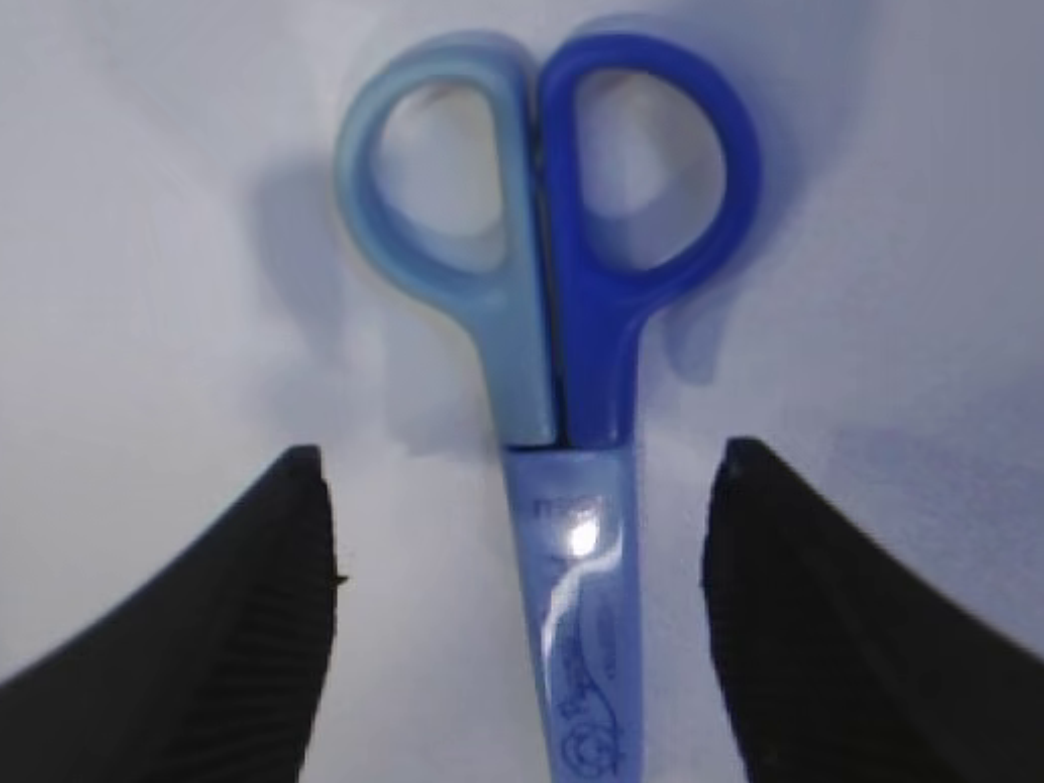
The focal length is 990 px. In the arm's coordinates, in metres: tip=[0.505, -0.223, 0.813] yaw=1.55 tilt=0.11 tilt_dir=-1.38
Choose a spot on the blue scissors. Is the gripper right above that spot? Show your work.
Blue scissors: pixel (552, 319)
Going straight down, the gripper lands at: (522, 403)
Offset right in the picture ~ 0.003 m
Offset up in the picture ~ 0.011 m
Picture right, in the arm's axes = (cos(yaw), sin(yaw)) = (cos(1.55), sin(1.55)) = (0.021, 1.000)
Picture up, in the arm's axes = (-sin(yaw), cos(yaw)) = (-1.000, 0.021)
Move = offset right * picture right + offset up * picture up = 0.003 * (0.021, 1.000) + 0.011 * (-1.000, 0.021) = (-0.011, 0.003) m
Goal = tip + move = (0.505, -0.223) + (-0.011, 0.003) = (0.494, -0.220) m
Length of the move = sqrt((-0.011)**2 + 0.003**2) = 0.011 m
Lined up (within 0.02 m)? 0.011 < 0.02, so yes
